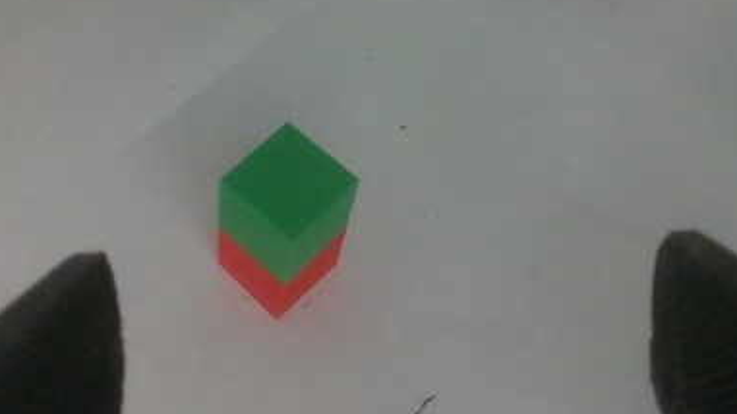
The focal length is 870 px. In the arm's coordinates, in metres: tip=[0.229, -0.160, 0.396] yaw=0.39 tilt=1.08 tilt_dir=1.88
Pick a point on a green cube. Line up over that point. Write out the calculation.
Green cube: at (291, 190)
Where the gripper would land: below the image
Offset right in the image ≈ -0.005 m
Offset up in the image ≈ 0.183 m
Image right, in the arm's axes = (cos(yaw), sin(yaw)) = (cos(0.39), sin(0.39)) = (0.925, 0.380)
Image up, in the arm's axes = (-sin(yaw), cos(yaw)) = (-0.380, 0.925)
Move = offset right × image right + offset up × image up = -0.005 × (0.925, 0.380) + 0.183 × (-0.380, 0.925) = (-0.074, 0.167) m
New position = tip + move = (0.229, -0.160) + (-0.074, 0.167) = (0.155, 0.007) m
Distance to move = √((-0.074)² + 0.167²) = 0.183 m
Lined up before the move (within 0.02 m)? 0.183 ≥ 0.02, so no
